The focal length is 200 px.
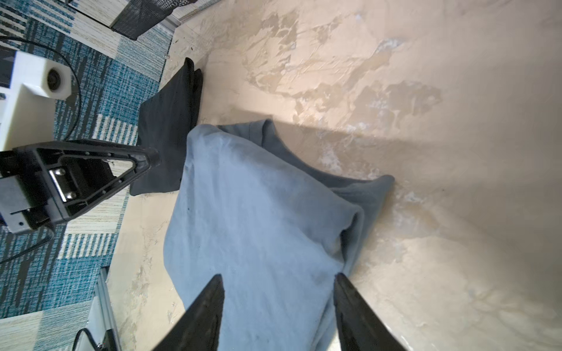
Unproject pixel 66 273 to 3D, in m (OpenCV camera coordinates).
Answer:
(-0.605, 0.268, 0.561)

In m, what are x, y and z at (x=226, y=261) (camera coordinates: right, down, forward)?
(-0.055, 0.087, 0.209)

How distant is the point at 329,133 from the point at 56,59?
657 mm

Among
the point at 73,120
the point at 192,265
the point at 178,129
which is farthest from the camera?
the point at 73,120

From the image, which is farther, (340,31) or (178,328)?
(340,31)

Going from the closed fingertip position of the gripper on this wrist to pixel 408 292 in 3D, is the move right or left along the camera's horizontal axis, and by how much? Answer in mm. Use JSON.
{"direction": "right", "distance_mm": 88}

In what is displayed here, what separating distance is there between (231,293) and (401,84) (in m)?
0.234

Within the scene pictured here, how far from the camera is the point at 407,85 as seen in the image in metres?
0.151

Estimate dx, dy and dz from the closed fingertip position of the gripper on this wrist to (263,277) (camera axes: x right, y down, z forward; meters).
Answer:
(-0.011, 0.035, 0.078)

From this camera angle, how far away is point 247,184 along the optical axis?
0.177m

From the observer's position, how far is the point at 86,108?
509 millimetres

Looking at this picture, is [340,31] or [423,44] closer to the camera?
[423,44]

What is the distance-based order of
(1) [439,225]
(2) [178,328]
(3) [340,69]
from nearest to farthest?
(2) [178,328], (1) [439,225], (3) [340,69]

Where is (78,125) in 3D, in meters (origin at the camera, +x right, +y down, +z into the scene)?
(-0.514, -0.116, 0.506)

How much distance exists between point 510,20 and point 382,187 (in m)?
0.121

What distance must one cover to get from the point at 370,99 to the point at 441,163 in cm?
7.1

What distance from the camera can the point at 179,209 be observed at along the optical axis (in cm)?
26.8

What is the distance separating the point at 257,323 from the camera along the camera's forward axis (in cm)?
17.2

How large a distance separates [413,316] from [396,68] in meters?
0.169

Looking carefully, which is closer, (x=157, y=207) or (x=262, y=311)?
(x=262, y=311)

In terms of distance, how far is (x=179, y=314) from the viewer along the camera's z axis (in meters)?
0.297

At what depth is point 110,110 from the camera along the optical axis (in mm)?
543

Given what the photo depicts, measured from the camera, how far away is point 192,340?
6.0 centimetres

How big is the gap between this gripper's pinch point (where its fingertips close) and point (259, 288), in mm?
94

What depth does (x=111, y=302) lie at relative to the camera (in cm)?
50.1

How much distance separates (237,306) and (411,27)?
0.902 ft

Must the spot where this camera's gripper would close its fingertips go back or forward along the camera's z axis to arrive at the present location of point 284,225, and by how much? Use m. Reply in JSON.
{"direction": "forward", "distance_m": 0.054}
